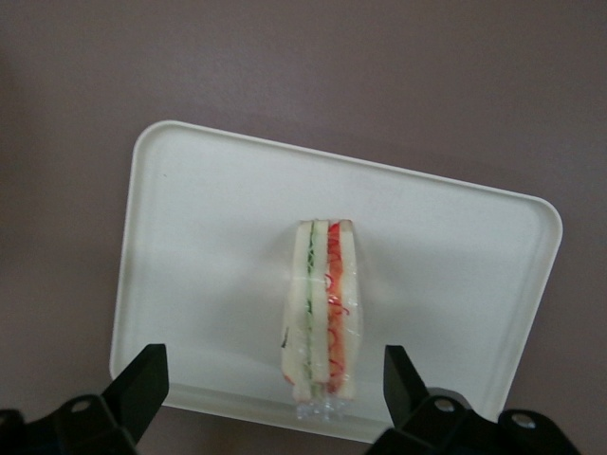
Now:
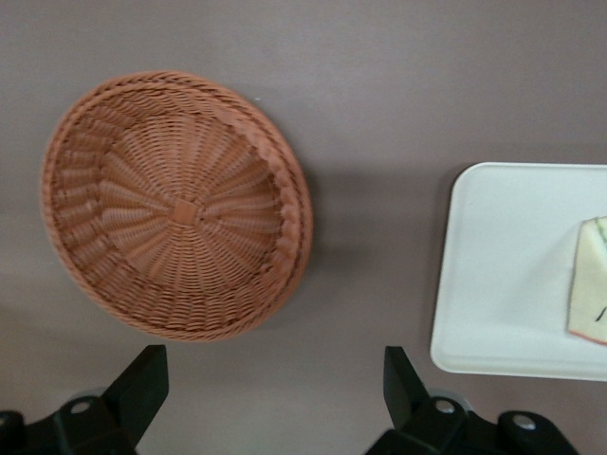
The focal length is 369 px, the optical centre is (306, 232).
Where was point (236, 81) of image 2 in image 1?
out of view
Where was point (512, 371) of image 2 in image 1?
[220, 409]
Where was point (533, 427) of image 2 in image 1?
on the gripper
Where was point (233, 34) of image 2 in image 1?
out of view
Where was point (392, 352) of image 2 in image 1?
on the gripper
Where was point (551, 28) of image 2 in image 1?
out of view
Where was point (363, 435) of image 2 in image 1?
out of view
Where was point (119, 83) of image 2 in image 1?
out of view
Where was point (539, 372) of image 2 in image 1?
[253, 414]
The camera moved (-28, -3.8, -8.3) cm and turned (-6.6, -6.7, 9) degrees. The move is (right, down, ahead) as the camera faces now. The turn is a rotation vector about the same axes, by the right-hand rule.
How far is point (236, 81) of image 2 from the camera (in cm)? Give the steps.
Same point in image 1: out of view, so can't triangulate
Depth ≈ 38.9 cm
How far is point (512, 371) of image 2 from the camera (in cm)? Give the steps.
Same point in image 1: (220, 409)
Lens distortion: small
Without the rotation = (220, 409) rotated by (6.6, 6.7, -9) degrees = (291, 364)
Disparity in x = 291 − 512 = -221 px
Pixels from centre = 291 − 306 = -15 px
Depth = (focal length × move right − pixels from centre × move ahead) / disparity = (369 × (-28) − (-15) × (-8.3)) / (-221) = (-10332 − 124.5) / (-221) = -10456.5 / (-221) = 47.3 cm
